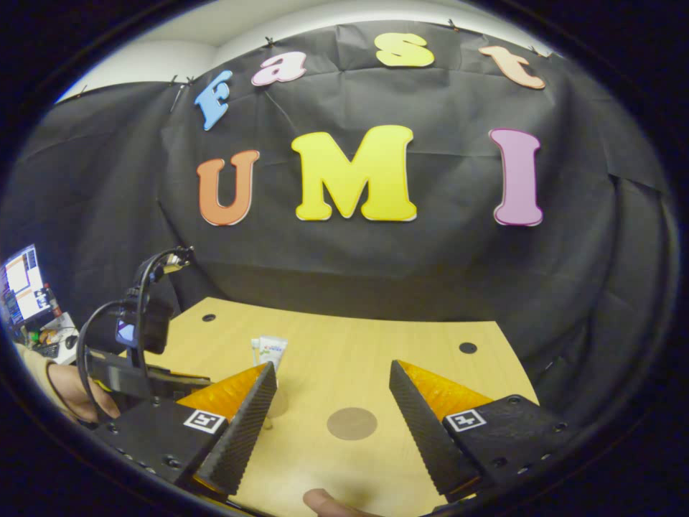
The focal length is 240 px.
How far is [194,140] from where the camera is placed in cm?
73.4

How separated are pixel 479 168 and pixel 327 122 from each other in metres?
0.47

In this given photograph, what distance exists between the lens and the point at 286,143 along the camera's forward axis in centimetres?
65.2

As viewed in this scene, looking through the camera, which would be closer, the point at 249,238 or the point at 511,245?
the point at 511,245

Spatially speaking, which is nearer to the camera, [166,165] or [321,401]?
[321,401]

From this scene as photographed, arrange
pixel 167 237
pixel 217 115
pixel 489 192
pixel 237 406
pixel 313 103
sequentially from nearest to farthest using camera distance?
1. pixel 237 406
2. pixel 489 192
3. pixel 313 103
4. pixel 217 115
5. pixel 167 237

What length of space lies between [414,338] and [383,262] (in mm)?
263

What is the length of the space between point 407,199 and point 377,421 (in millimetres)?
599

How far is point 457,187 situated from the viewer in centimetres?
53.2

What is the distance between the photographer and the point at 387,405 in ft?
1.20

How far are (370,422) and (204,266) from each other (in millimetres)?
862

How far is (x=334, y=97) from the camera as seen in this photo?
56.8cm

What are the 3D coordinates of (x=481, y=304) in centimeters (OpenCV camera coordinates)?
(42.2, 15.7, 60.5)

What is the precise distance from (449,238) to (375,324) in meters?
0.36

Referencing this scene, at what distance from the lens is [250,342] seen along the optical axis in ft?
1.89

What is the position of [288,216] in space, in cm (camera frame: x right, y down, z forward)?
(-17.9, -15.3, 70.9)

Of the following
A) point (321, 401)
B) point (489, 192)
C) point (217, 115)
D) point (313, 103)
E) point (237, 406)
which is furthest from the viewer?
point (217, 115)

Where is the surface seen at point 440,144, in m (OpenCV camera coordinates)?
(0.266, -0.355, 0.522)

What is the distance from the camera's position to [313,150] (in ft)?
2.08

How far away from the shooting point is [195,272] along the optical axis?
0.84 metres

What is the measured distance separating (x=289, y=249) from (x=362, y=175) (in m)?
0.34

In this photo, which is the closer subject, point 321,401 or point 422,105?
point 321,401

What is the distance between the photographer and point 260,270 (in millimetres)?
756
